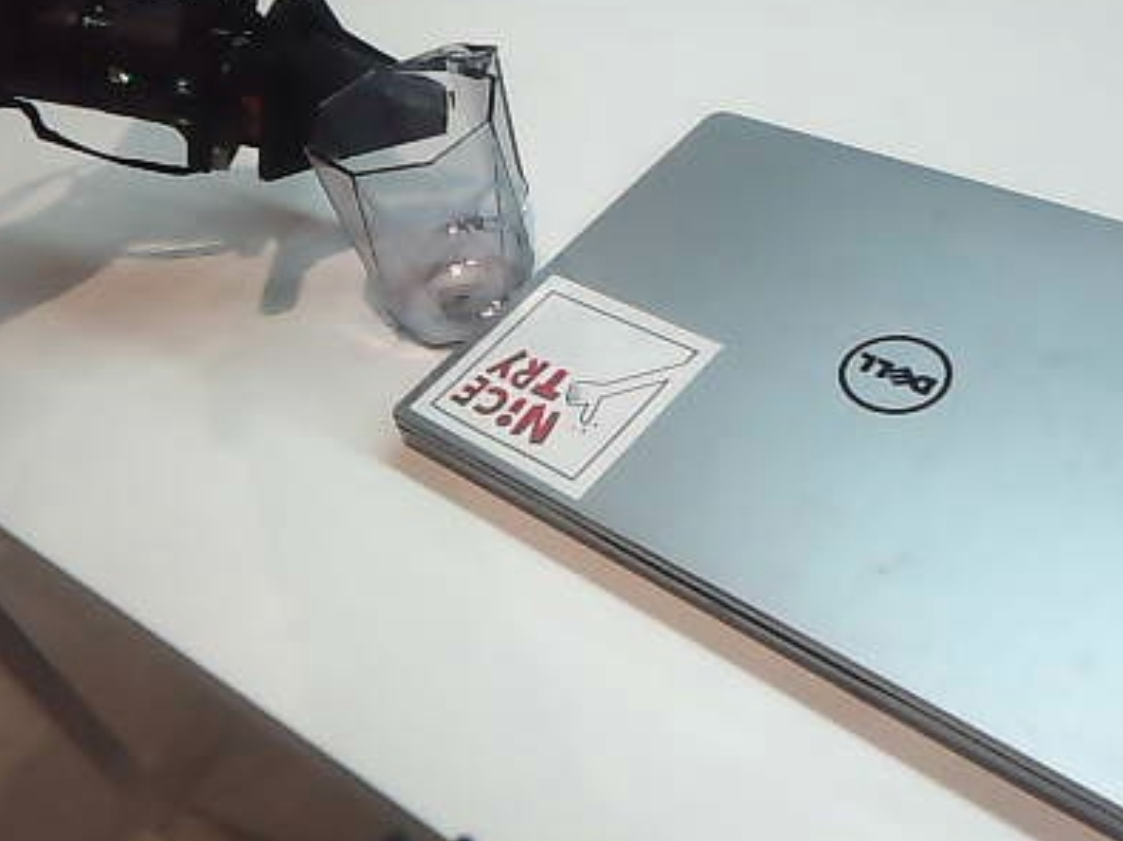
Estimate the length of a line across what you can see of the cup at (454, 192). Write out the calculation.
Real size ≈ 8.0 cm
Endpoints: (342, 218), (525, 177)
Apparent size = √((525 − 342)² + (218 − 177)²) = 188 px
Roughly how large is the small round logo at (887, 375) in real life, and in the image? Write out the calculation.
Real size ≈ 3.9 cm
Endpoints: (840, 375), (950, 375)
Apparent size = 950 − 840 = 110 px
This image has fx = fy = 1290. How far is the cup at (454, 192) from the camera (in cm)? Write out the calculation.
Depth = focal length × real size / apparent size = 1290 × 8.0 / 188 = 54.9 cm
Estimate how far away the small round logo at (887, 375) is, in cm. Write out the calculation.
Depth = focal length × real size / apparent size = 1290 × 3.9 / 110 = 45.7 cm
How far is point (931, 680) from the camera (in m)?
0.391
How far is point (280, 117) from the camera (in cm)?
56.1
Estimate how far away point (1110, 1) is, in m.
0.650
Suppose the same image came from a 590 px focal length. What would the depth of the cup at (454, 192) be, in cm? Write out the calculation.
Depth = focal length × real size / apparent size = 590 × 8.0 / 188 = 25.1 cm
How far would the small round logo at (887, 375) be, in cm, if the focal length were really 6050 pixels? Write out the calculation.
Depth = focal length × real size / apparent size = 6050 × 3.9 / 110 = 214.5 cm
